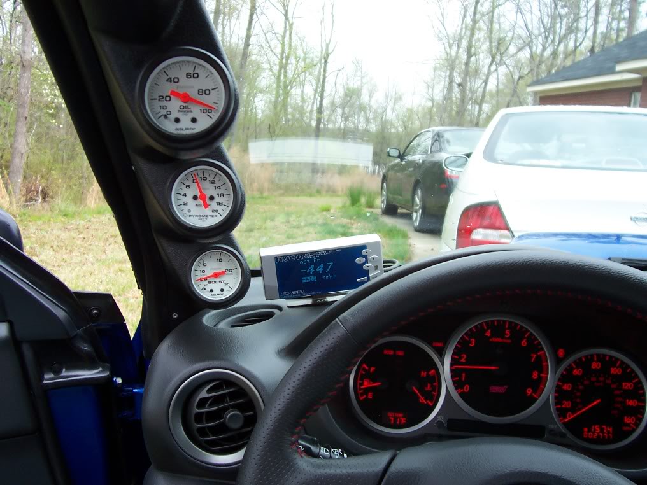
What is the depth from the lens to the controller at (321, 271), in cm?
70.7
